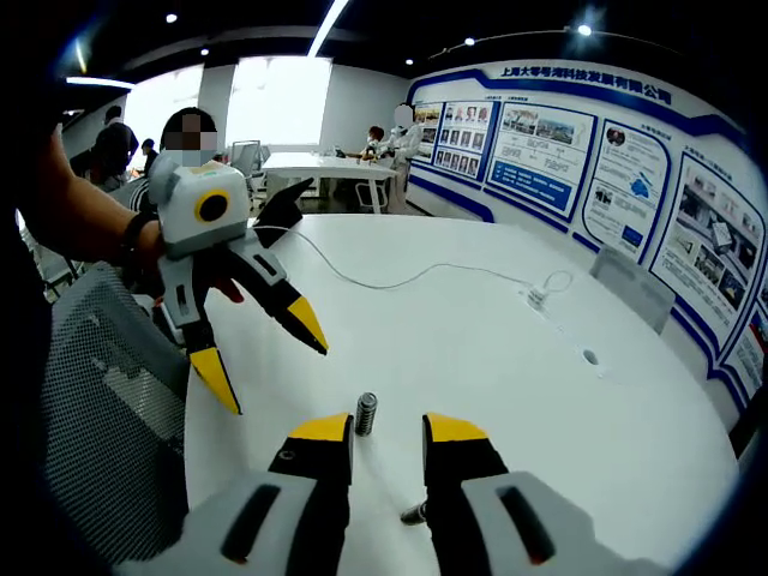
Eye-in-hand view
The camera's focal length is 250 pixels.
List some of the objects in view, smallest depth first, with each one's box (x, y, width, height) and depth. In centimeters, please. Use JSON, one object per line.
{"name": "metal screw", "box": [355, 392, 23, 45], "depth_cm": 18.0}
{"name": "white table", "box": [262, 152, 134, 62], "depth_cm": 184.7}
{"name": "blue white display board", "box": [487, 102, 109, 119], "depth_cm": 185.1}
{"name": "gray mesh chair", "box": [230, 142, 30, 37], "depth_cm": 224.7}
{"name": "blue white display board", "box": [433, 101, 60, 78], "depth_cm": 271.1}
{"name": "blue white display board", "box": [414, 102, 29, 61], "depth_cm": 333.4}

